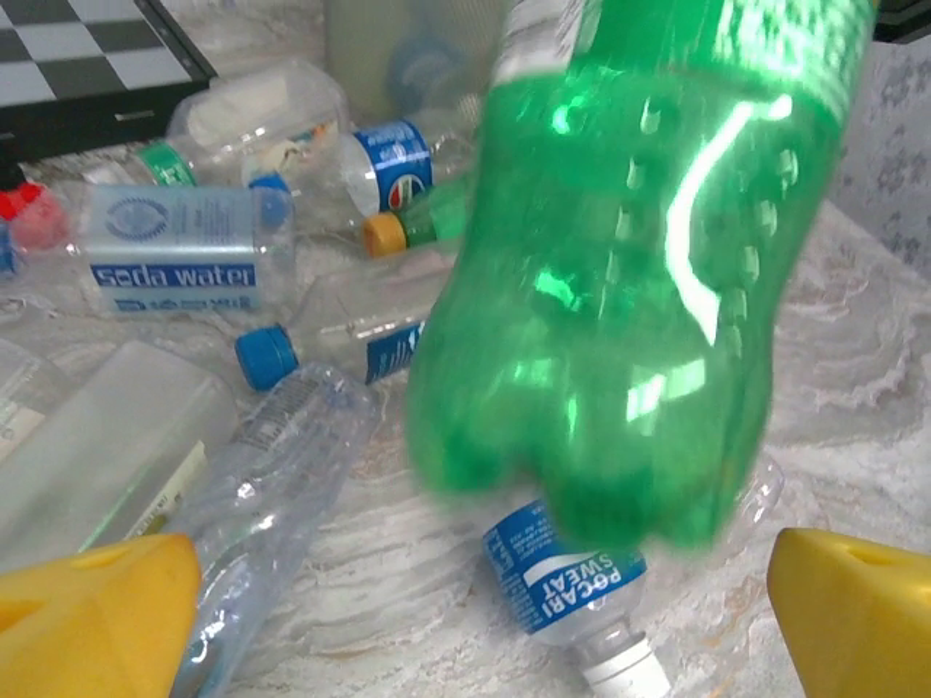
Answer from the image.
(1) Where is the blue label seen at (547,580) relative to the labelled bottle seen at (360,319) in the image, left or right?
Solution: right
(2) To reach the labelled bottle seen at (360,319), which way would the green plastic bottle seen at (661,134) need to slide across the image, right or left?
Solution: left
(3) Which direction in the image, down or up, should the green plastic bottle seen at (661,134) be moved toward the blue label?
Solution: down
